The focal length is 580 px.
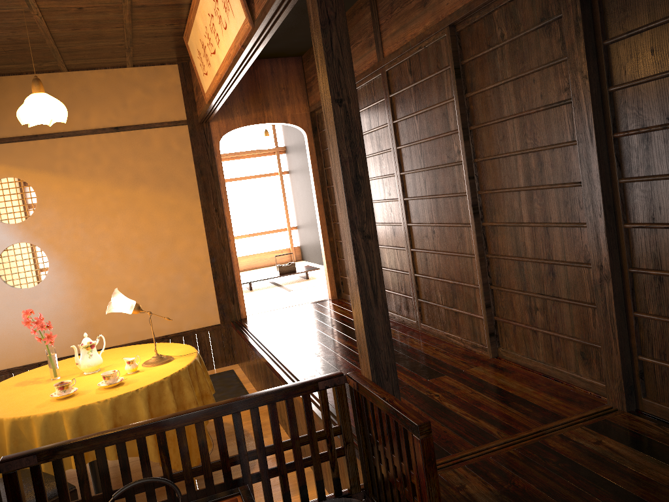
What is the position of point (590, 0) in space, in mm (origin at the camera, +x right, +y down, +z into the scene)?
(1075, -980, 2428)

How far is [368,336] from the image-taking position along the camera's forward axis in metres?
2.14

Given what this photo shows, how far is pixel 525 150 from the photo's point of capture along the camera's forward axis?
2.99 meters

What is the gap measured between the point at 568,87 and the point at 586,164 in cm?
39

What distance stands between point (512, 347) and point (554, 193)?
1036 mm

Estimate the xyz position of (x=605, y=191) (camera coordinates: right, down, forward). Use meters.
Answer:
(1.16, -0.18, 2.48)

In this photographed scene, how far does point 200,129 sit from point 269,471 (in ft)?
14.1

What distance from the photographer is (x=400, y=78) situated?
161 inches

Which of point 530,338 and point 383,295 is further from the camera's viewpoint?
point 530,338

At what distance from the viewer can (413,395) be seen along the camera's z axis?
3109 millimetres

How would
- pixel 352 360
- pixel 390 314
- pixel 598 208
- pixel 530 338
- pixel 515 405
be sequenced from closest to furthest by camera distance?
pixel 598 208
pixel 515 405
pixel 530 338
pixel 352 360
pixel 390 314

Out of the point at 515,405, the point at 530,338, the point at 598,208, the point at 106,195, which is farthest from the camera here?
the point at 106,195

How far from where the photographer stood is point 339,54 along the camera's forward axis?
6.83 feet

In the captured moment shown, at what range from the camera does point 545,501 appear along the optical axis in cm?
197

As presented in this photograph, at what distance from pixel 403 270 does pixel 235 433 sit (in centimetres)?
279

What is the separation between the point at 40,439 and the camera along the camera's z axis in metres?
2.90

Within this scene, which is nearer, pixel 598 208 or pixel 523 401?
pixel 598 208

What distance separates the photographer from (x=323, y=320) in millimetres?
5273

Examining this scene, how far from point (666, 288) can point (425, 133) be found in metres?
1.93

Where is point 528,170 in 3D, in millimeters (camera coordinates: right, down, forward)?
(1011, -333, 3013)

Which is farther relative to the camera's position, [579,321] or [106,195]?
[106,195]

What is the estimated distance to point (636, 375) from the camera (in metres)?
2.53

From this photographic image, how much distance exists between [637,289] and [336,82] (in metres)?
1.56
